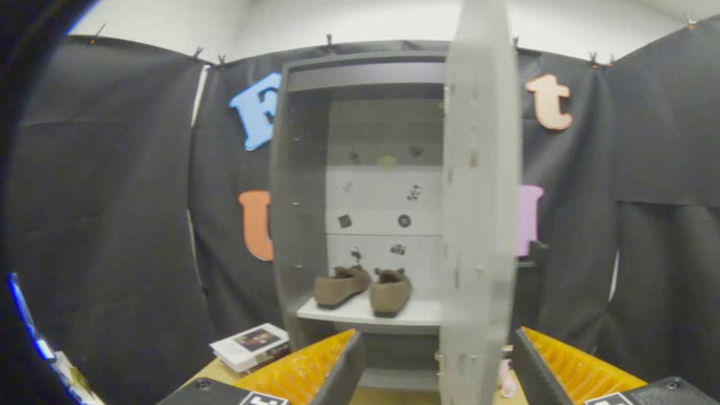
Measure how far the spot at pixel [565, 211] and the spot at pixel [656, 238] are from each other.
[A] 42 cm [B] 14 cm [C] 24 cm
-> [A] 42 cm
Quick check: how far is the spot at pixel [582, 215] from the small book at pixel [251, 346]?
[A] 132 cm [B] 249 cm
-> [A] 132 cm
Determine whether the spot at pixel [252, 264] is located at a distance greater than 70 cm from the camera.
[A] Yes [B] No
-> [A] Yes
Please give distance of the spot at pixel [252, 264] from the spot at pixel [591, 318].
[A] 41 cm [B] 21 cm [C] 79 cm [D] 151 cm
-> [D] 151 cm
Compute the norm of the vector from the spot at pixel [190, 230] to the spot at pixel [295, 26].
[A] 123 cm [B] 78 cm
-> [A] 123 cm
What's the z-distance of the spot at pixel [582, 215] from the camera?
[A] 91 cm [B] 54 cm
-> [A] 91 cm
